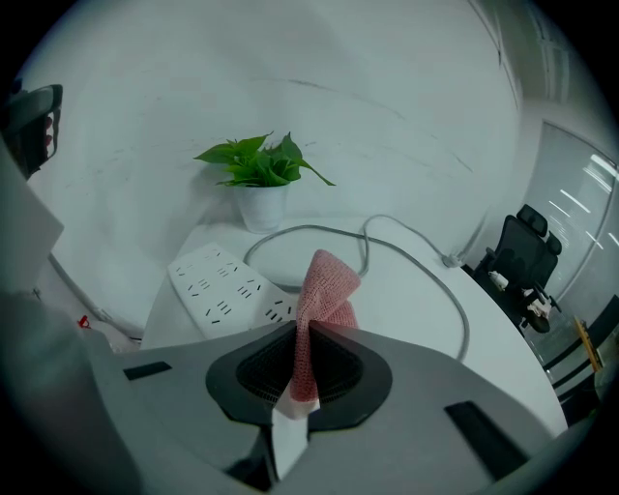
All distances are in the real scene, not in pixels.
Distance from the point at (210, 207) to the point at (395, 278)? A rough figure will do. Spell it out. Forty-one centimetres
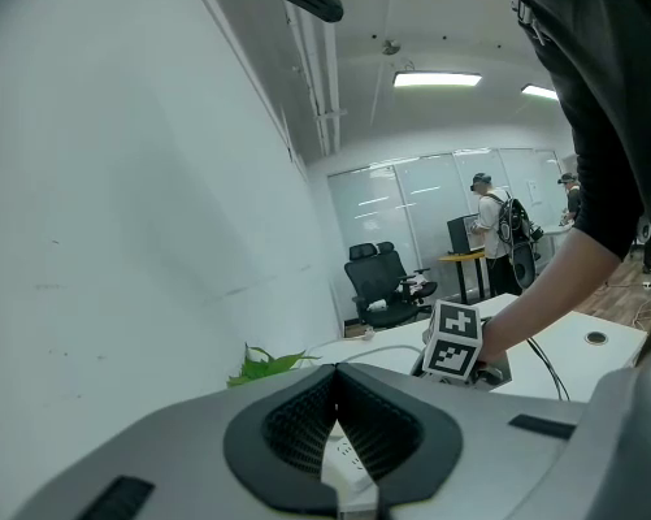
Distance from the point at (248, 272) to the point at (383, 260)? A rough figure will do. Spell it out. Two hundred twelve centimetres
